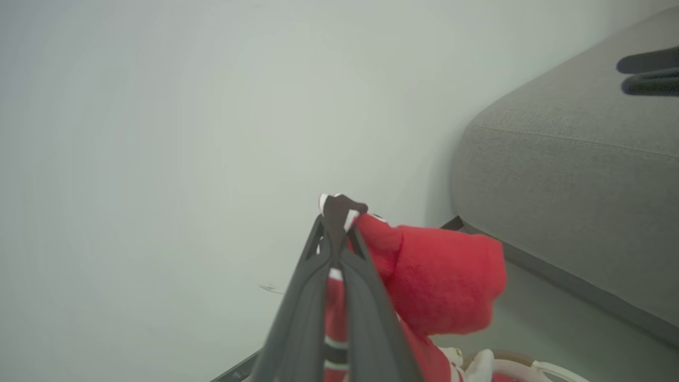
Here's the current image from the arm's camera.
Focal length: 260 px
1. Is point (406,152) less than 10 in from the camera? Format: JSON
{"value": false}
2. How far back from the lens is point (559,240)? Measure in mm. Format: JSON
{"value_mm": 409}
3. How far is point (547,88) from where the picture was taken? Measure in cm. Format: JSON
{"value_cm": 46}
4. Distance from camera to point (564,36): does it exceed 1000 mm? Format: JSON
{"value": false}
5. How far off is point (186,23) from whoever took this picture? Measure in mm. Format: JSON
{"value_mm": 323}
